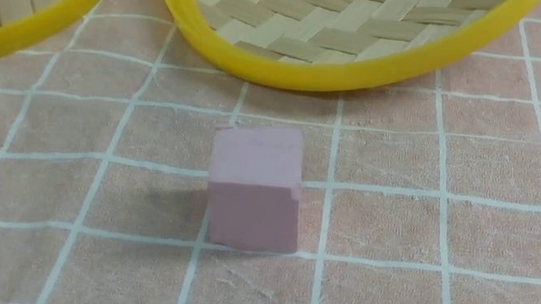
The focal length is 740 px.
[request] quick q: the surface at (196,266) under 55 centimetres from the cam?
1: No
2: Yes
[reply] 2
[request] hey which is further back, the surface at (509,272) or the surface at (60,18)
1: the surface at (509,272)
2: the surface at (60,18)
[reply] 2
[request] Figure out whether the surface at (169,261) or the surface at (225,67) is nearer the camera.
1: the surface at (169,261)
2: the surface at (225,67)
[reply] 1
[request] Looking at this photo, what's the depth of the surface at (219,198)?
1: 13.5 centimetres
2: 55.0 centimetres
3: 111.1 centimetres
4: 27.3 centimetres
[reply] 4
